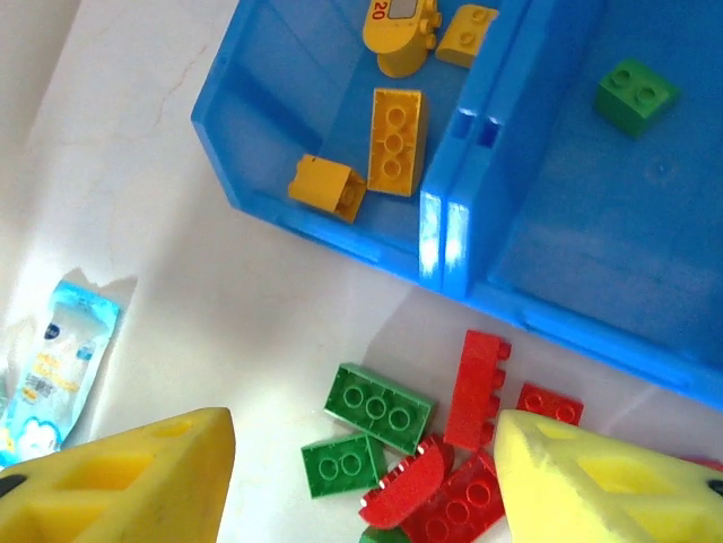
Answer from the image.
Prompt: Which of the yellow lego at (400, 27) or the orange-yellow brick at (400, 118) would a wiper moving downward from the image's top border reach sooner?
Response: The yellow lego

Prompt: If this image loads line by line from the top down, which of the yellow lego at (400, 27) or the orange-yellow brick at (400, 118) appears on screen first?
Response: The yellow lego

